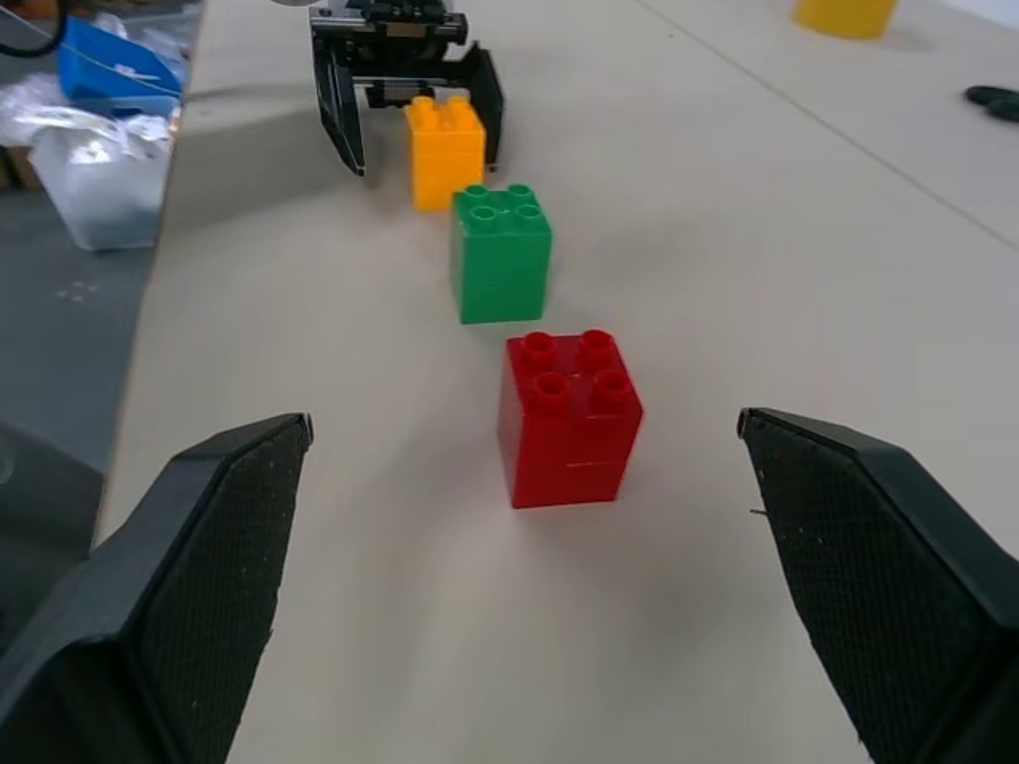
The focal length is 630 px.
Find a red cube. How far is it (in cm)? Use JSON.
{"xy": [570, 416], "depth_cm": 15.3}
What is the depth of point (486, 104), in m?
0.313
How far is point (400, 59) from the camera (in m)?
0.317
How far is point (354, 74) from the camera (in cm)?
31.7
